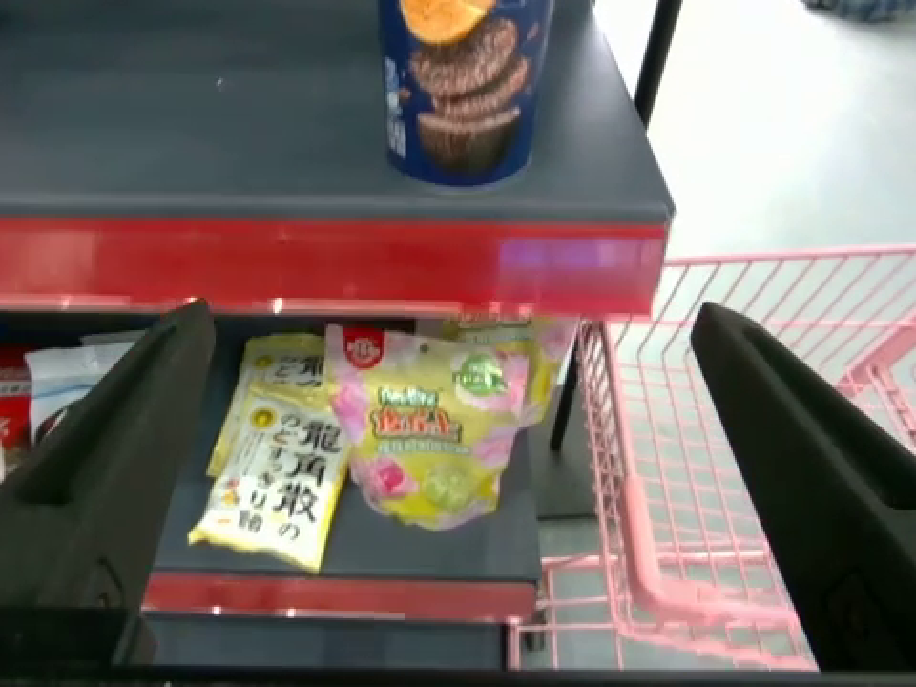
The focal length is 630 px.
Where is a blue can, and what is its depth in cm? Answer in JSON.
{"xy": [462, 44], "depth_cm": 22.1}
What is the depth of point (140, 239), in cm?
26.6
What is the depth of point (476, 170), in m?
0.257
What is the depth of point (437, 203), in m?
0.259
